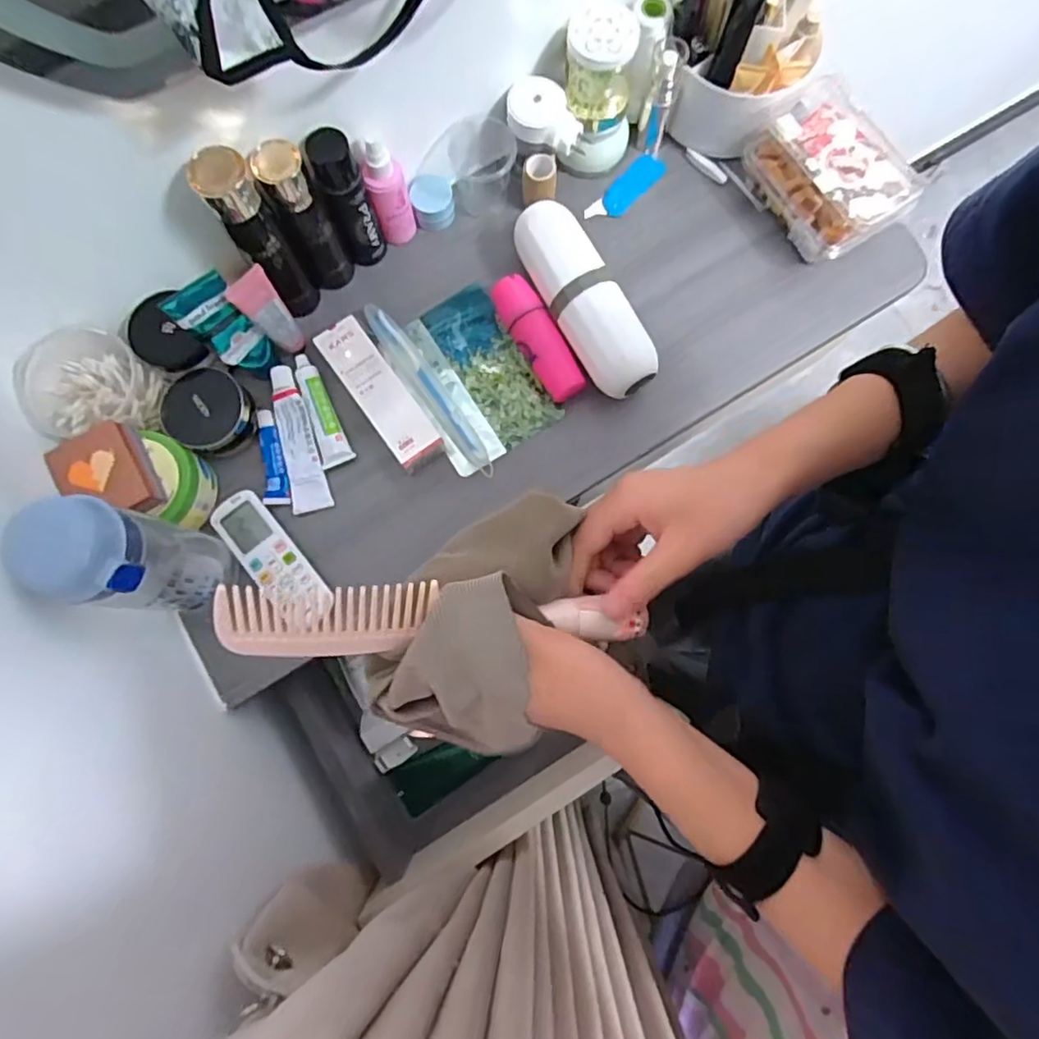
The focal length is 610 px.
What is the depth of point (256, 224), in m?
0.519
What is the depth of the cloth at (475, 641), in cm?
33.5
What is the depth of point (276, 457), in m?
0.583
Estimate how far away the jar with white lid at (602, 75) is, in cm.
56.6
